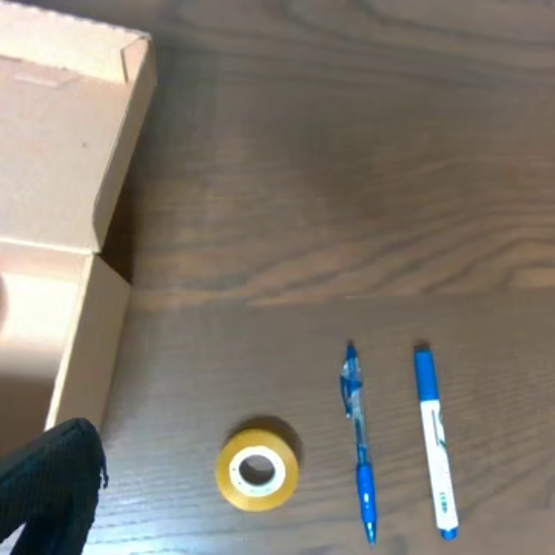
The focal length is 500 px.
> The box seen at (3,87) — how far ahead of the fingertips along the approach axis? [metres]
0.261 meters
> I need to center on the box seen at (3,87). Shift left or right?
left
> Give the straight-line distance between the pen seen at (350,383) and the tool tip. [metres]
0.295 meters
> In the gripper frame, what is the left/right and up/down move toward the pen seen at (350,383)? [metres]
right: 0.006 meters; down: 0.165 meters
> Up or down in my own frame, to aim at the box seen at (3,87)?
up
